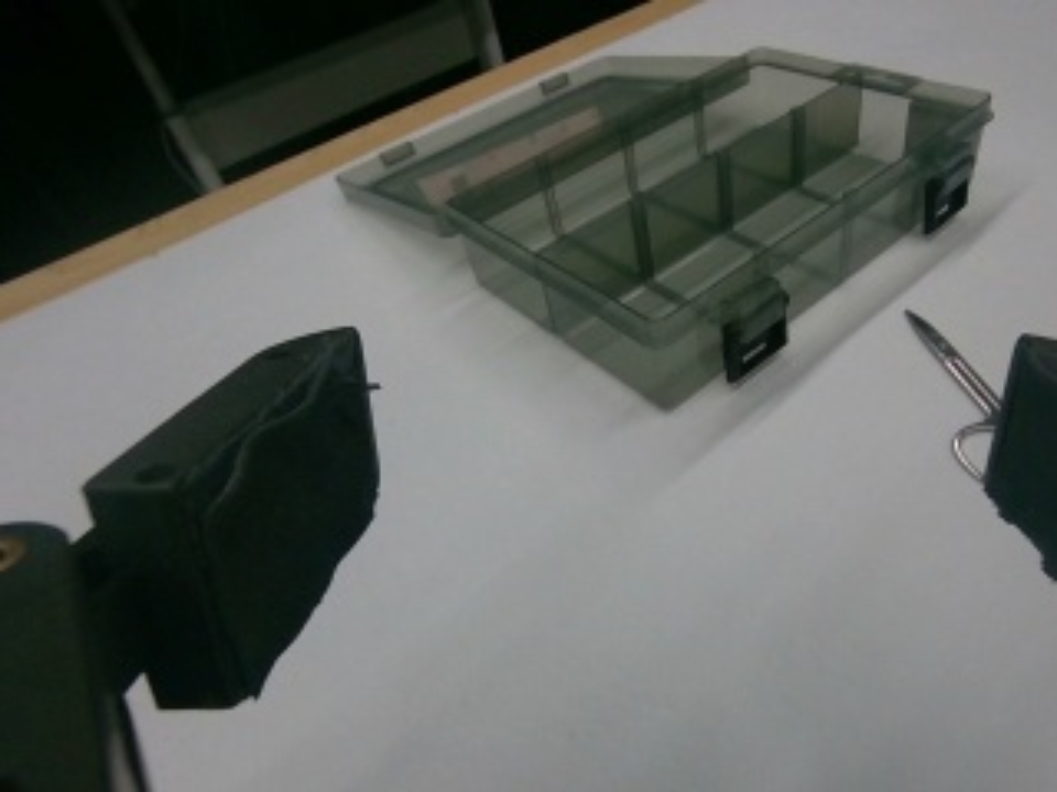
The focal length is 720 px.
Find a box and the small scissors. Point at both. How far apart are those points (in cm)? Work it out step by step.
Box: at (668, 193), depth ≈ 29.0 cm
Small scissors: at (936, 341), depth ≈ 25.3 cm
Difference across the image ≈ 11.2 cm
Depth difference = 29.0 − 25.3 = 3.7 cm
Total distance = √(difference across the image² + depth difference²) = √(11.2² + 3.7²) = 11.8 cm
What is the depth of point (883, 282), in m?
0.284
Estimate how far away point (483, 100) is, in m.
0.492
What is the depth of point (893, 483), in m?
0.213
